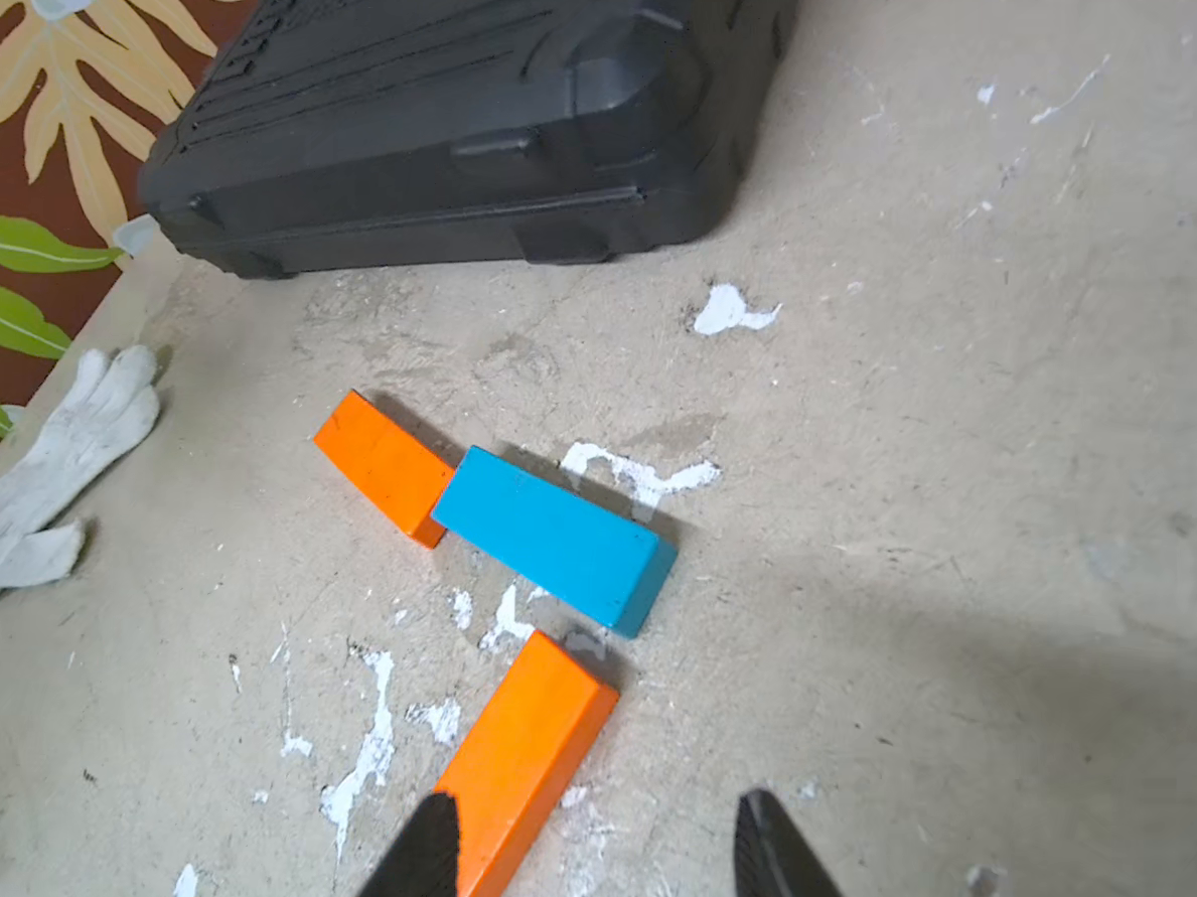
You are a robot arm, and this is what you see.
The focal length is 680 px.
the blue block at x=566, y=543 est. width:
2.9 cm
